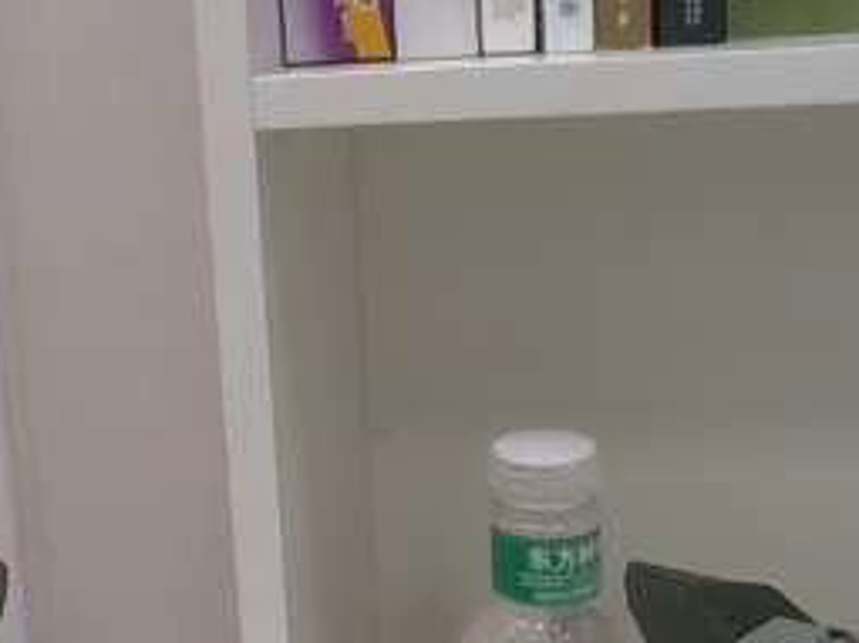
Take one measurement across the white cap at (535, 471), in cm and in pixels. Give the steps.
Actual span ≈ 3.9 cm
Opposite edges: (490, 471), (597, 471)
Apparent span = 597 - 490 = 107 px
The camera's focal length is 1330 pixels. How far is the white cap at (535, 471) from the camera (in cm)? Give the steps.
Depth = focal length * actual span / apparent span = 1330 * 3.9 / 107 = 48.5 cm
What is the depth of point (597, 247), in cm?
67.3
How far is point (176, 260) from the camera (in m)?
0.727
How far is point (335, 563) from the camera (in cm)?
60.7
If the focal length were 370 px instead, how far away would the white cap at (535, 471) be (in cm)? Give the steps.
Depth = focal length * actual span / apparent span = 370 * 3.9 / 107 = 13.5 cm
